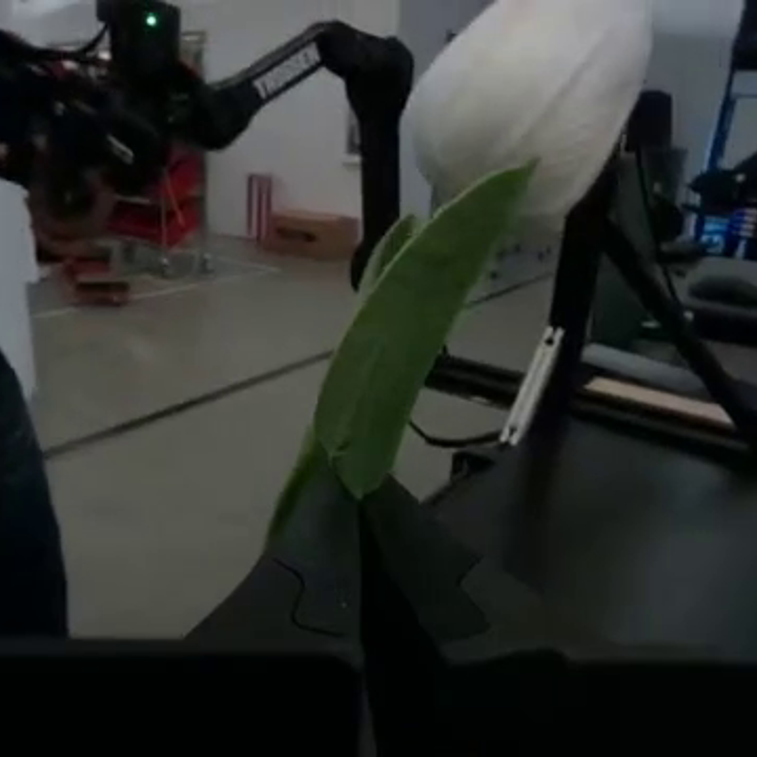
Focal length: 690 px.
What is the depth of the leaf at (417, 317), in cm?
10.4
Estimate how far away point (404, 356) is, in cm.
9.8
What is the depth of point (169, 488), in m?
2.381
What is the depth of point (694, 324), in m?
1.131
